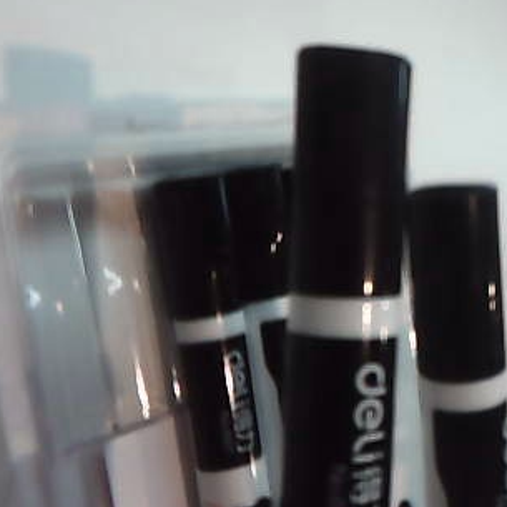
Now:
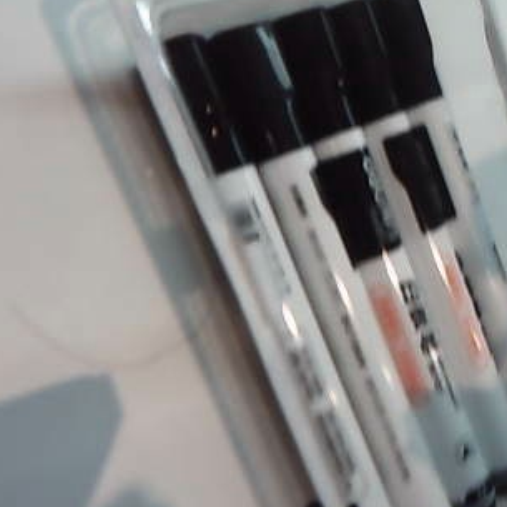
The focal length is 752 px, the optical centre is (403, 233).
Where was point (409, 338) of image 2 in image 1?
out of view
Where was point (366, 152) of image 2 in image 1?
[236, 340]
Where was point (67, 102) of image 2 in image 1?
out of view
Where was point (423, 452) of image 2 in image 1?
out of view
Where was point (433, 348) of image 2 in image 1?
out of view
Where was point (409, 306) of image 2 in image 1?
out of view
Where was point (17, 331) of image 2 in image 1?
out of view
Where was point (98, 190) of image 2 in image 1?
out of view
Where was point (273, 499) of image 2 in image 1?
out of view
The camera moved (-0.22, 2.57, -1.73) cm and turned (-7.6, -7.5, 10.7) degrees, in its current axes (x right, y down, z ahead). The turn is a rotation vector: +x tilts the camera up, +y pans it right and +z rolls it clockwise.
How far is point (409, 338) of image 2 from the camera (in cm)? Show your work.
In image 1: out of view, so can't triangulate
Depth: about 19.2 cm
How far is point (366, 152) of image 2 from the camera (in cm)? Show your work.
In image 1: (236, 340)
Lens distortion: small
Corrected for the turn = (236, 340) rotated by (7.6, 7.5, -10.7) degrees = (351, 258)
Parallax in y = 258 - 152 = 106 px
Pixels from centre = 258 - 233 = 25 px
Depth = (focal length * move down - pixels from centre * move ahead) / parallax = (752 * 2.57 - 25 * (-1.73)) / 106 = (1932.64 - (-43.25)) / 106 = 1975.89 / 106 = 18.6 cm
